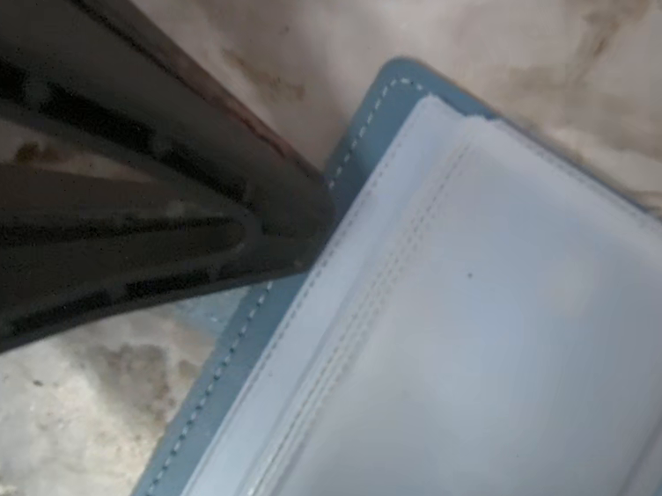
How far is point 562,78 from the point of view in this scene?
0.114 m

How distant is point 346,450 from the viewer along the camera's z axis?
0.102 m

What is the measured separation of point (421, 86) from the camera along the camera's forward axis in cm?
11.6

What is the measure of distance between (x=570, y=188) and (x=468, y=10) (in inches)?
1.58

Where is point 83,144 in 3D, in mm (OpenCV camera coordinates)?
(-28, -11, 77)

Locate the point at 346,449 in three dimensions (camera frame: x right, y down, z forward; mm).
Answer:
(3, 33, 102)

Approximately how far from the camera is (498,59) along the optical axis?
117 millimetres

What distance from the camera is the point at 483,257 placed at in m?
0.103

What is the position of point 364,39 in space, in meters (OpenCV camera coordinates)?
(0.008, -0.038, 0.122)

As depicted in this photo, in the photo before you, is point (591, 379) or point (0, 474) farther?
point (0, 474)

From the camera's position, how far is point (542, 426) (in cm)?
9.7

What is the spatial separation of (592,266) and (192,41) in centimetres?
8.8

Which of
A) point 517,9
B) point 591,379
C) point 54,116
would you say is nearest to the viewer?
point 54,116

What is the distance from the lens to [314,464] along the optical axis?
10.3 centimetres

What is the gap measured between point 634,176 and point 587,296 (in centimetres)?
2.8

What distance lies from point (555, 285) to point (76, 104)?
0.075 meters

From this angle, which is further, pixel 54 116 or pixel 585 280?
pixel 585 280

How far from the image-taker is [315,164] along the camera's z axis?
12.0 cm

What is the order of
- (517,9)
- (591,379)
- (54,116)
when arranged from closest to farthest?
(54,116), (591,379), (517,9)

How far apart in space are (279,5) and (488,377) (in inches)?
3.15

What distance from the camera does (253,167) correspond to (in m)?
0.089

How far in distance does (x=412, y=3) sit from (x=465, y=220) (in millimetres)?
45
